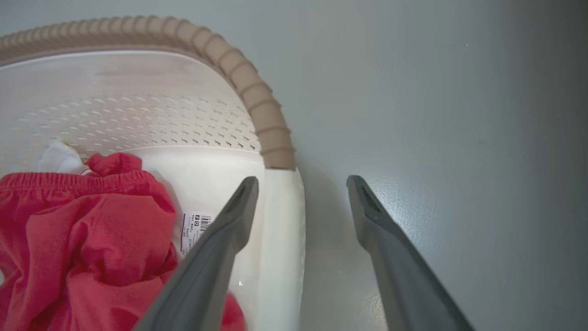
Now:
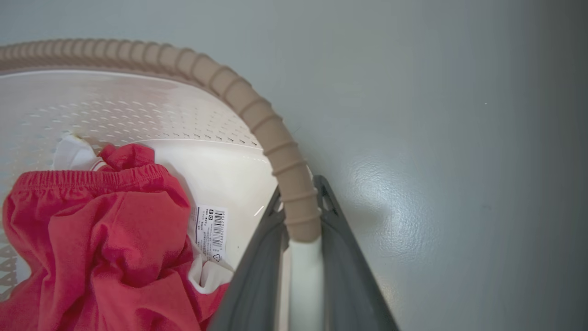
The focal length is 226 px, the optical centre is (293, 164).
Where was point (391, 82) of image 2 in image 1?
[374, 76]
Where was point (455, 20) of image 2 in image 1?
[429, 13]
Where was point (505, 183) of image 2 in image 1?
[502, 161]
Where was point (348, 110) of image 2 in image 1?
[334, 105]
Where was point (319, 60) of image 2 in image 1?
[302, 62]
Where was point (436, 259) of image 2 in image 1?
[442, 249]
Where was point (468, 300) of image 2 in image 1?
[484, 292]
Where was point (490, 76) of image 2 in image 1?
[470, 59]
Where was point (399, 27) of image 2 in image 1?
[376, 25]
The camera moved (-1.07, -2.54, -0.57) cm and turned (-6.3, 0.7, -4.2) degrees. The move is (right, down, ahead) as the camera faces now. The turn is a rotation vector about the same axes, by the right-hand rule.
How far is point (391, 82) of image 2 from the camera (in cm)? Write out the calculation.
Match in image 1: (374, 76)
Lens distortion: small
Without the rotation = (374, 76) rotated by (6.3, -0.7, 4.2) degrees = (382, 53)
Shift in y = 53 - 82 = -29 px
Pixels from centre = 53 - 164 = -111 px
Depth = (focal length * move down - pixels from centre * move ahead) / shift = (226 * (-2.54) - (-111) * (-0.57)) / (-29) = (-574.04 - 63.27) / (-29) = -637.31 / (-29) = 22.0 cm
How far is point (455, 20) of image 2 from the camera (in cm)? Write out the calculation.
Match in image 1: (429, 13)
Lens distortion: too large to triangulate
Depth by eye ~ 20.4 cm
